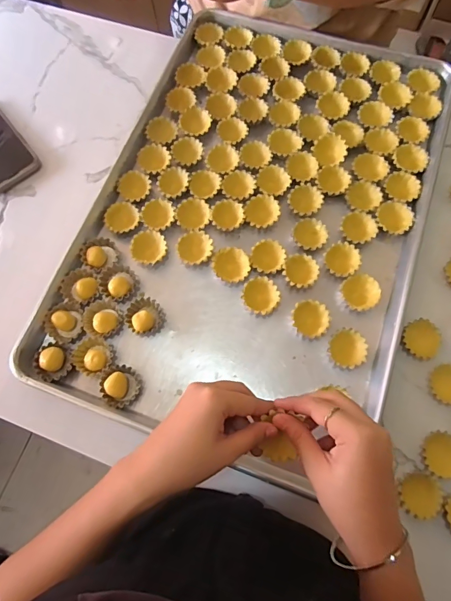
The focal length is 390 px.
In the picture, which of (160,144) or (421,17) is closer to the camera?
(160,144)

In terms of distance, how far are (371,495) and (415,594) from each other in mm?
74

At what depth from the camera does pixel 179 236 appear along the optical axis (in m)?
0.484

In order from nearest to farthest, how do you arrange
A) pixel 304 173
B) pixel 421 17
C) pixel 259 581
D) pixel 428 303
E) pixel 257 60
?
1. pixel 259 581
2. pixel 428 303
3. pixel 304 173
4. pixel 257 60
5. pixel 421 17

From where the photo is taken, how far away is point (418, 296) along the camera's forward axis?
0.450m

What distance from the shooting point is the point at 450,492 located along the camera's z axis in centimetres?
39.0

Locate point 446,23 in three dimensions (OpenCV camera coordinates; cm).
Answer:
(87.0, -109.4, 148.3)

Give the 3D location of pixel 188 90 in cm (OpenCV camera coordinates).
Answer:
(-5.3, -30.4, 55.2)

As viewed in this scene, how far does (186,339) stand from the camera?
0.460 m

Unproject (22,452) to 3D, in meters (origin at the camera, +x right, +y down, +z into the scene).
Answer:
(-0.627, 0.468, 1.209)

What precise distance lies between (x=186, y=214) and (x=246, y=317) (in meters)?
0.154

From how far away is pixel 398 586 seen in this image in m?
0.273

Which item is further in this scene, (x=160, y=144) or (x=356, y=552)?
(x=160, y=144)

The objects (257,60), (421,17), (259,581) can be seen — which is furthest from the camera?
(421,17)

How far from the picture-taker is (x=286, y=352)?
454 millimetres

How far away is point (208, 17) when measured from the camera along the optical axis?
22.85 inches

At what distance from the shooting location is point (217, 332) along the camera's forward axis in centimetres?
46.0

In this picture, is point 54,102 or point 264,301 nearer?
point 264,301

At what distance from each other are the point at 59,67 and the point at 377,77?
48.0cm

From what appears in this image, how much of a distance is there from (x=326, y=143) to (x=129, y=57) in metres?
0.341

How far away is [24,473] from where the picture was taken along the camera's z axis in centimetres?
119.2

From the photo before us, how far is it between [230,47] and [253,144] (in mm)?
177

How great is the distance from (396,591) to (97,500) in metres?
0.217
